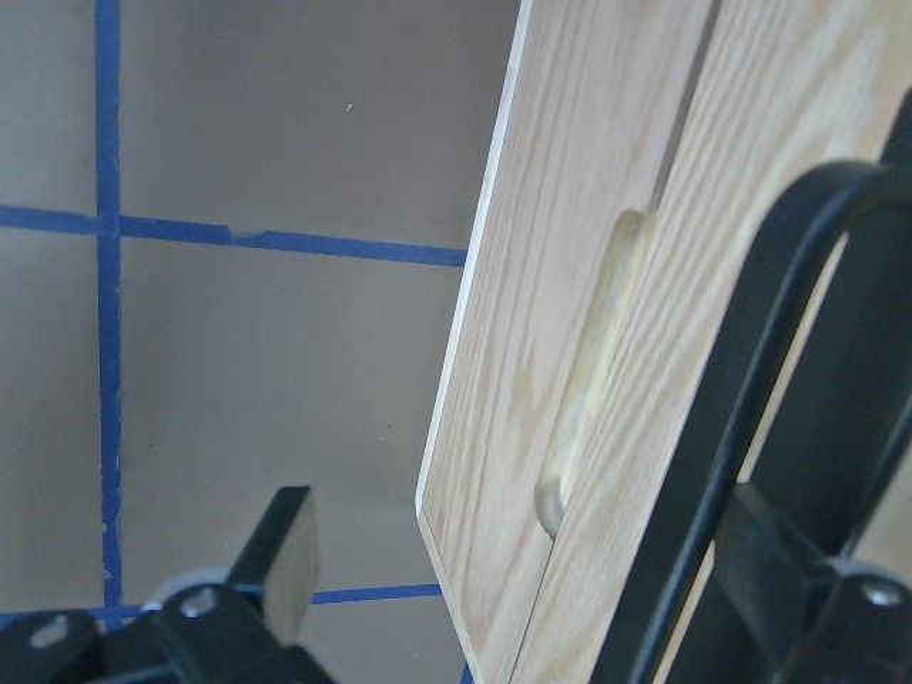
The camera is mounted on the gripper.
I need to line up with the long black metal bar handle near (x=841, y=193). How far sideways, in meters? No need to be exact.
To be in line with the long black metal bar handle near (x=841, y=193), the fingertips should slide 0.05 meters right.

